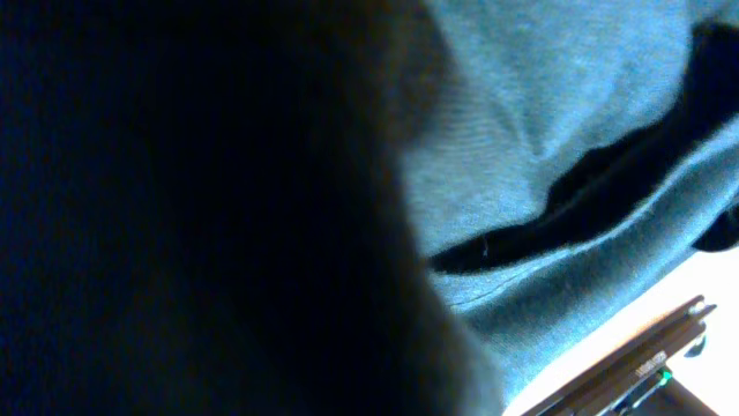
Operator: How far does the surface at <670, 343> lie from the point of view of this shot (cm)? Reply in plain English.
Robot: The camera is separated from the surface at <670, 343> by 35.0 cm.
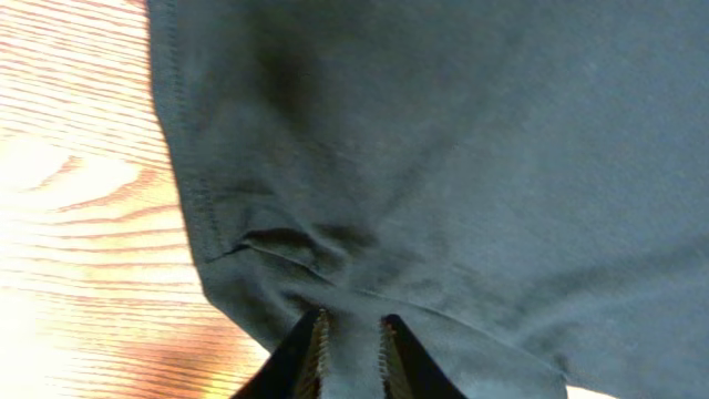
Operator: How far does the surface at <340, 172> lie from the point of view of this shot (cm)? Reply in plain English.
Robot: The camera is separated from the surface at <340, 172> by 15.4 cm.
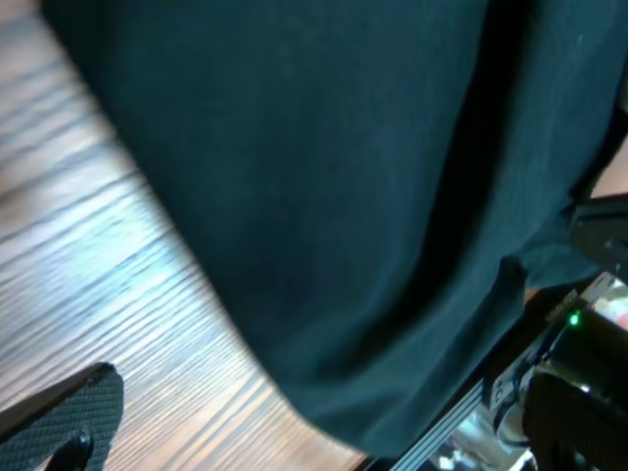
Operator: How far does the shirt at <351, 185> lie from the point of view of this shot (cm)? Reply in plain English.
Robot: The camera is separated from the shirt at <351, 185> by 15.3 cm.
